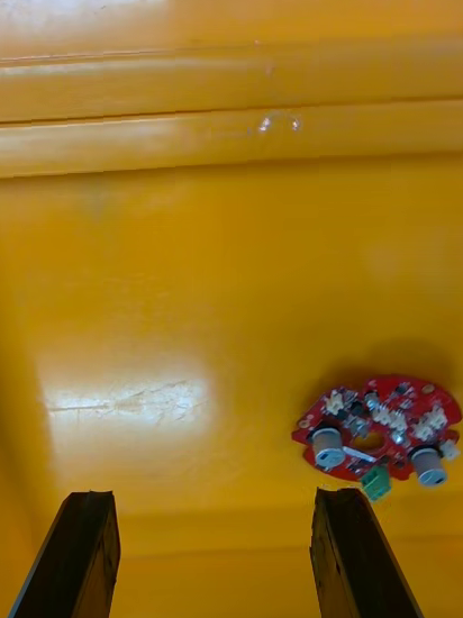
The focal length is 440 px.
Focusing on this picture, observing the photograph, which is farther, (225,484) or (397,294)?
(225,484)

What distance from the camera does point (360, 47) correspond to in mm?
121

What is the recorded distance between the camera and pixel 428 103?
128 mm

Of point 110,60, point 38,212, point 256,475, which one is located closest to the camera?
point 110,60

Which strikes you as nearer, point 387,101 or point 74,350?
point 387,101

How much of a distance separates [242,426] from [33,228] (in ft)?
0.515

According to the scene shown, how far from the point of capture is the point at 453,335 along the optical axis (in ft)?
0.794

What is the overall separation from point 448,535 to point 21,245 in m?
0.332

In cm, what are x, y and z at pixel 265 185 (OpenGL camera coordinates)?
(1.5, 5.6, -20.0)

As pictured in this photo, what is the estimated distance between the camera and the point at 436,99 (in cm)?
12.8

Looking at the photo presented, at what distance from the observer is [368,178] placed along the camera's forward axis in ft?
0.659

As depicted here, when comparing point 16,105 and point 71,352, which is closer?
point 16,105

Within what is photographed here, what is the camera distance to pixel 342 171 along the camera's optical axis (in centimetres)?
19.9

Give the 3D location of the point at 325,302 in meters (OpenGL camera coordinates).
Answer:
(0.048, 0.003, -0.228)

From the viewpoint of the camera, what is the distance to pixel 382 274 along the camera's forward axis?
0.223 metres

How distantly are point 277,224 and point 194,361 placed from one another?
0.281 feet

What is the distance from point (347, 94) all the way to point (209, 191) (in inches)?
3.38

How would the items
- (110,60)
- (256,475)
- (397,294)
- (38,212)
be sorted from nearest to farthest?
1. (110,60)
2. (38,212)
3. (397,294)
4. (256,475)

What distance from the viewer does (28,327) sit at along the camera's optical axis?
22.4 centimetres

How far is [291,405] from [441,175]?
14.2cm

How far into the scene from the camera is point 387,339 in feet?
0.789

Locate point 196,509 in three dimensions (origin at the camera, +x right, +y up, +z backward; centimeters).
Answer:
(-2.3, -13.1, -29.2)

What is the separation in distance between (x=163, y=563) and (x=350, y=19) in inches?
13.29
